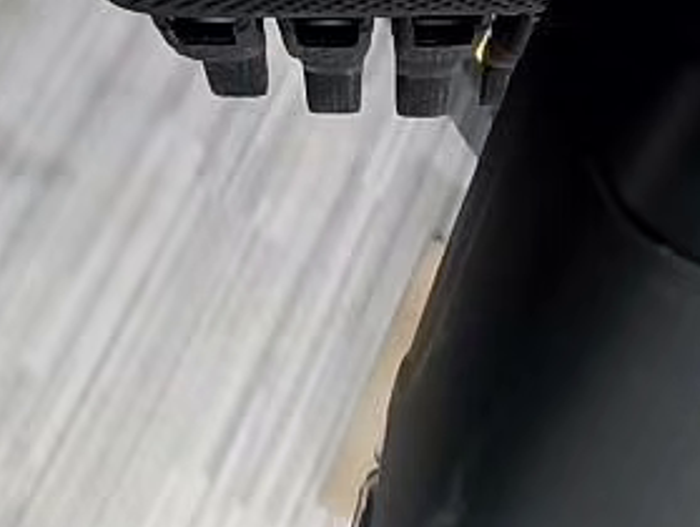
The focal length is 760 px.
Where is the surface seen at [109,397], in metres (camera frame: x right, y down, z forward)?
(-0.289, 0.160, 0.968)

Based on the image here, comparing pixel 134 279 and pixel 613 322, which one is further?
pixel 134 279

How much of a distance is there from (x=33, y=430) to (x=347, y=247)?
1.872 ft

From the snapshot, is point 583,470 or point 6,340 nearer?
point 583,470

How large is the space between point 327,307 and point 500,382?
4.020ft

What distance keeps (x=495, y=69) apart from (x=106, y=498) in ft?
3.19

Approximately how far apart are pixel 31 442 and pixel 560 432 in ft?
3.02

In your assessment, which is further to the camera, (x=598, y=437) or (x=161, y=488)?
(x=161, y=488)

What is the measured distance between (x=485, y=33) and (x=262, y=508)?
1241mm

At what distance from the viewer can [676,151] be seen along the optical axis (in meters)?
0.06

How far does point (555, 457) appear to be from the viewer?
0.246 feet

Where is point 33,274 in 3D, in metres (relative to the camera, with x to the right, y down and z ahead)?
(-0.333, 0.010, 0.837)

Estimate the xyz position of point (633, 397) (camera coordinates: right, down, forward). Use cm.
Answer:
(2.5, 1.2, 6.9)

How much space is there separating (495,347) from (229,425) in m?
1.14

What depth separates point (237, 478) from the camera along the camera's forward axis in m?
1.23

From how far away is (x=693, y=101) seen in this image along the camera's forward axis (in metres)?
0.06

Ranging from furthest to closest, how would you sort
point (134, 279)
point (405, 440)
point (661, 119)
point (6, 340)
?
point (134, 279), point (6, 340), point (405, 440), point (661, 119)

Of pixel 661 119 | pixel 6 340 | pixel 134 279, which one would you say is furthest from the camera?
pixel 134 279

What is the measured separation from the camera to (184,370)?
106.2 centimetres

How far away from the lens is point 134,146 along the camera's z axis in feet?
2.90

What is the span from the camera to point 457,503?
0.09 m

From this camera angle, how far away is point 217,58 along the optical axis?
0.530 feet

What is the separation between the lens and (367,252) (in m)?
1.36
